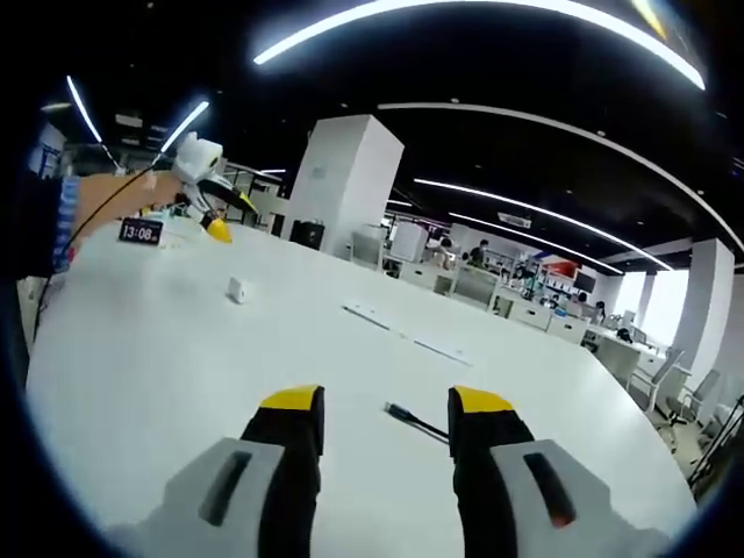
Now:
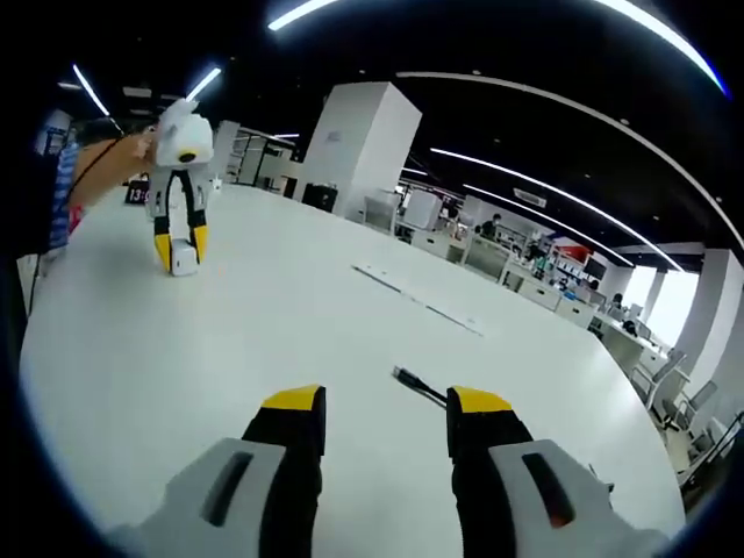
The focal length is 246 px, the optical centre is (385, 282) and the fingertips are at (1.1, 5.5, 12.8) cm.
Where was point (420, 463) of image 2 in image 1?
[415, 493]
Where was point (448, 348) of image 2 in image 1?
[437, 381]
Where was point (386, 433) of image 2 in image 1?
[381, 463]
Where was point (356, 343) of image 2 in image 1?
[349, 382]
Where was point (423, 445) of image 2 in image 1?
[417, 476]
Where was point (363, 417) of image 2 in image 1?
[358, 451]
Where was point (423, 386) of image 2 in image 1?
[414, 419]
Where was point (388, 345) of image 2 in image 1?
[379, 382]
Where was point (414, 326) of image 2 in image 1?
[403, 362]
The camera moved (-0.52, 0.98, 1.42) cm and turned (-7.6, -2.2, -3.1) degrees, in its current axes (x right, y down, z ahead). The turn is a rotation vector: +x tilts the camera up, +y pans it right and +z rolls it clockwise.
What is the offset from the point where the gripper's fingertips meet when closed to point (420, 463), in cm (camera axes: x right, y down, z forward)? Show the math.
In image 1: (415, 493)
Lens distortion: too large to triangulate
Depth by eye ≈ 13.5 cm
Right of the camera ≈ 2.4 cm
Down from the camera ≈ 12.5 cm
Offset = (right, down, depth) - fingertips = (2.4, 12.5, 13.5) - (1.1, 5.5, 12.8) = (1.3, 7.0, 0.7) cm
Between the fingers? no
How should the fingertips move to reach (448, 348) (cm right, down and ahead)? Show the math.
In image 1: (437, 381)
Lens distortion: small
With the camera's turn undone = (437, 381) rotated by (7.6, 2.2, 3.1) degrees = (440, 348)
Shift in x = 440 - 448 = -8 px, too small to triangulate
Depth by eye ≈ 31.2 cm
Right of the camera ≈ 8.3 cm
Down from the camera ≈ 8.7 cm
Offset = (right, down, depth) - fingertips = (8.3, 8.7, 31.2) - (1.1, 5.5, 12.8) = (7.2, 3.2, 18.4) cm
Between the fingers? no
